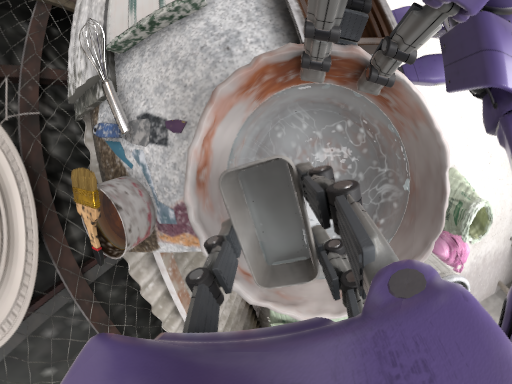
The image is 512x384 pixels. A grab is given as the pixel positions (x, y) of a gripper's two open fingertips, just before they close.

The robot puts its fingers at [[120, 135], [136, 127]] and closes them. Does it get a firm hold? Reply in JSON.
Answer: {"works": false, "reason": "off_balance"}

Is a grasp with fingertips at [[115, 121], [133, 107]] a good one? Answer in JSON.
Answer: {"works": true}

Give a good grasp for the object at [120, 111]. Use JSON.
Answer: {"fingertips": [[115, 124], [131, 89]]}

